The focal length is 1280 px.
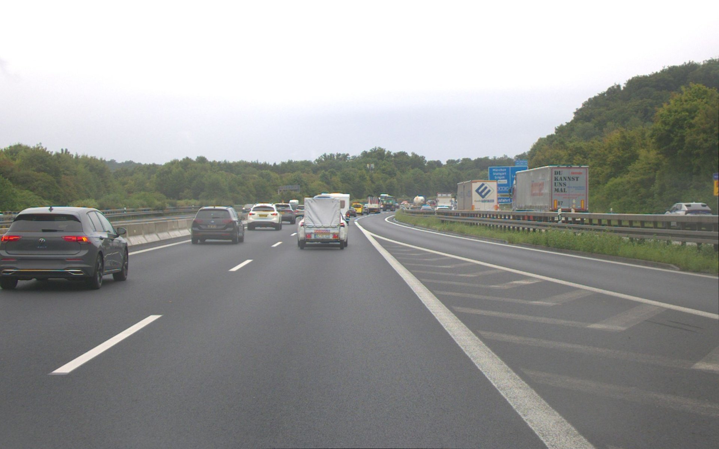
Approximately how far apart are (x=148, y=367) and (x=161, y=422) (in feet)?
9.43

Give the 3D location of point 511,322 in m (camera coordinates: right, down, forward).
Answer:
(2.01, 1.33, 16.71)

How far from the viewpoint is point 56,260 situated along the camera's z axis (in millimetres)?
21038

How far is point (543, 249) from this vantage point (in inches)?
1813

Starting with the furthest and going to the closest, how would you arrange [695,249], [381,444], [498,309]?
[695,249] > [498,309] > [381,444]

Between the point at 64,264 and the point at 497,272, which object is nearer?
the point at 64,264

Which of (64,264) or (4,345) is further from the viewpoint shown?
(64,264)

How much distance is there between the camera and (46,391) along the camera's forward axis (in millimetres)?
10390

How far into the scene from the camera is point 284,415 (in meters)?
9.30

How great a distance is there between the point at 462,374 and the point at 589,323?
5373 millimetres

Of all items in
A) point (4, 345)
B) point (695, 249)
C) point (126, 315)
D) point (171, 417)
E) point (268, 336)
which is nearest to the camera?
point (171, 417)

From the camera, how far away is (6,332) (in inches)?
596

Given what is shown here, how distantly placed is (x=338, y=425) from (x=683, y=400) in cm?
294

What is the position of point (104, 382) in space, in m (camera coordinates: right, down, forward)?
(-2.15, 1.37, 10.93)

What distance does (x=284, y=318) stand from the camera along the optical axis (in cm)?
1723

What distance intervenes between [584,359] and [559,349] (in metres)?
0.89

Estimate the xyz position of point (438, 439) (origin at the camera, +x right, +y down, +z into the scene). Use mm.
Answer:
(530, 1417, 8351)

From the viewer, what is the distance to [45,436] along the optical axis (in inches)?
327

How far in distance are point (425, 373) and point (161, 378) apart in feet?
7.63

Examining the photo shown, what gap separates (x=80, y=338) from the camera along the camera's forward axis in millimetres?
14394

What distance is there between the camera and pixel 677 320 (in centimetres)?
1721

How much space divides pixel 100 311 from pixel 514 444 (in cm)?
1077
